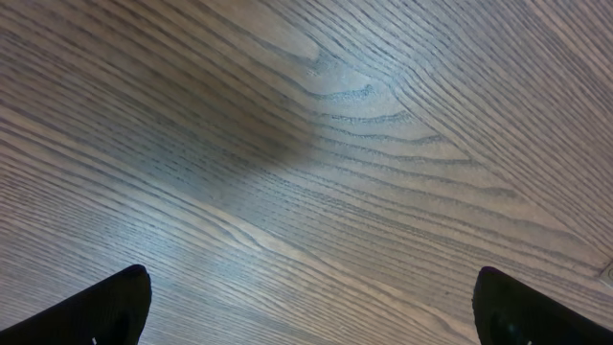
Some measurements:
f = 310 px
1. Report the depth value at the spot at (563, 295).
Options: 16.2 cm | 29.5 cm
29.5 cm
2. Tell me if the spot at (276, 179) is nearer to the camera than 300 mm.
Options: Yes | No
Yes
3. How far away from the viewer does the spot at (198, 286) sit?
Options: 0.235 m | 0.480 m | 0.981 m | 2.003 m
0.235 m
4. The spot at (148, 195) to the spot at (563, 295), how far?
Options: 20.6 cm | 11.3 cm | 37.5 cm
37.5 cm
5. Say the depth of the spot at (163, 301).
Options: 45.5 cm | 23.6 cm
23.6 cm
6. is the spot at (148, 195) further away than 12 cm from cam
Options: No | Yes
Yes
